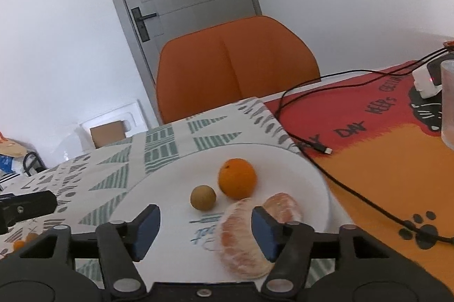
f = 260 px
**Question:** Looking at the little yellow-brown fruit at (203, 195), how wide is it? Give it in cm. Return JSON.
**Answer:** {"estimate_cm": 2.6}

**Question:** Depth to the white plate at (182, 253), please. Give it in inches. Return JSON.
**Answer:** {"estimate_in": 8.8}

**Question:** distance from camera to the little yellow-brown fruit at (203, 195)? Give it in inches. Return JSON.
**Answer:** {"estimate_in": 10.2}

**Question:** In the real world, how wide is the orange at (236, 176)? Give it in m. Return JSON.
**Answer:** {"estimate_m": 0.039}

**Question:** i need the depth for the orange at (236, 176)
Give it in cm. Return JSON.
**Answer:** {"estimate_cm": 25.4}

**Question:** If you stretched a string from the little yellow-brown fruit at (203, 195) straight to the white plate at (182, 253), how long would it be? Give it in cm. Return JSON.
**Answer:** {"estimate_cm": 6.3}

